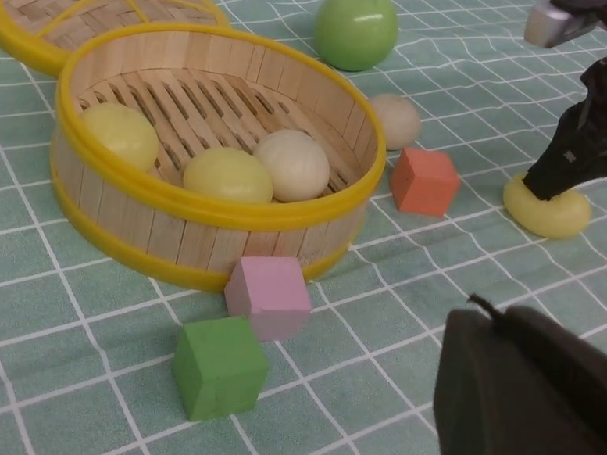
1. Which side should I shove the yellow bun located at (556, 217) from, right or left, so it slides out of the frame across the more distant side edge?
right
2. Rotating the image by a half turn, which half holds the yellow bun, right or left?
left
